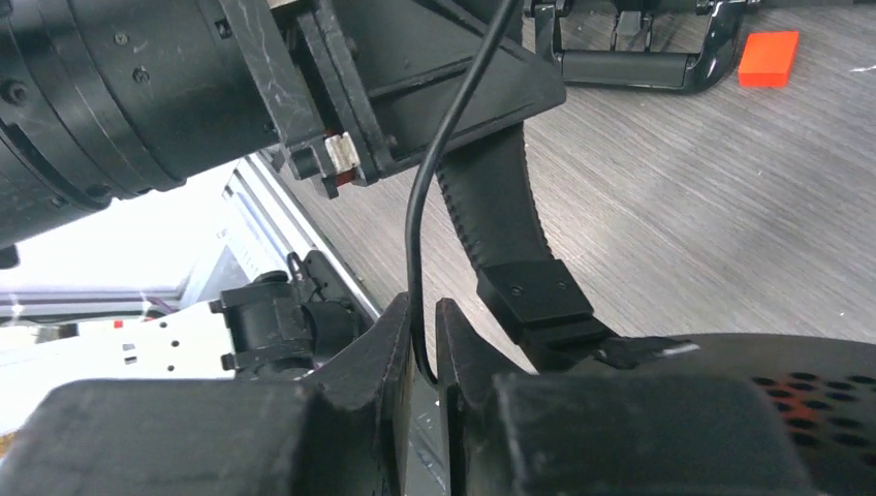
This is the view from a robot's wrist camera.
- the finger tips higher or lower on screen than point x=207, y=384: Higher.
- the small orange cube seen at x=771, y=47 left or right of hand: Right.
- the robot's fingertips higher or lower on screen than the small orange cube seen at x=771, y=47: Lower.
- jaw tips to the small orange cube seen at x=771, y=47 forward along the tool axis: 18.7 cm.
